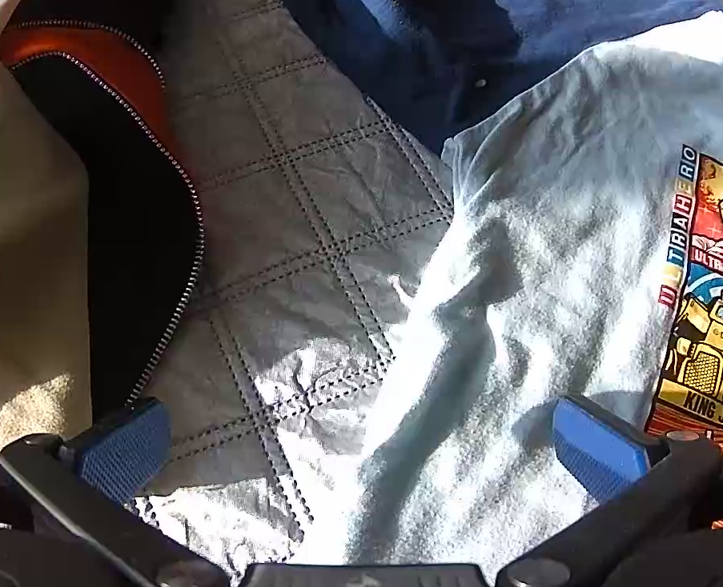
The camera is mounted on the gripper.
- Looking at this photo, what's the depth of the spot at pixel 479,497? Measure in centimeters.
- ~19.0 centimeters.
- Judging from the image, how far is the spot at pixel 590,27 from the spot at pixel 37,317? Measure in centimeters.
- ~29.6 centimeters.
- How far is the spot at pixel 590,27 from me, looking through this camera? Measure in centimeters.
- ~27.9 centimeters.
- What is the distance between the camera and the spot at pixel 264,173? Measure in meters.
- ~0.241 meters.
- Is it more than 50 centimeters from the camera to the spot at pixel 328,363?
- No.
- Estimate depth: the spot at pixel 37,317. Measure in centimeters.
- ~18.7 centimeters.
